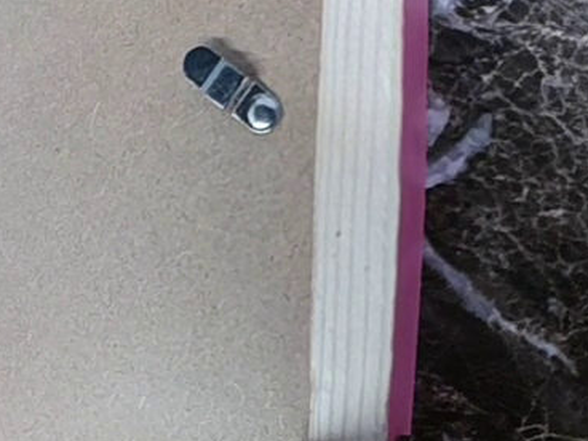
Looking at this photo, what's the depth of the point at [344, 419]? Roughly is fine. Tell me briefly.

Roughly 0.09 m from the viewpoint.

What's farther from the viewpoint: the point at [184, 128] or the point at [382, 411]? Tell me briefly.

Farther: the point at [184, 128]

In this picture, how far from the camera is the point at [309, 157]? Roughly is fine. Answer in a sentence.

It's 0.10 m away.

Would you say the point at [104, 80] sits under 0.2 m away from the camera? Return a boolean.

True

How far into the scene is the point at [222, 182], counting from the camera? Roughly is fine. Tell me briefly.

About 0.11 m from the camera.

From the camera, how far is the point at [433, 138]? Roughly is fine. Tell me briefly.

Looks like 0.10 m.

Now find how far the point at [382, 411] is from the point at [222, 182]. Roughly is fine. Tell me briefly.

About 0.06 m apart.

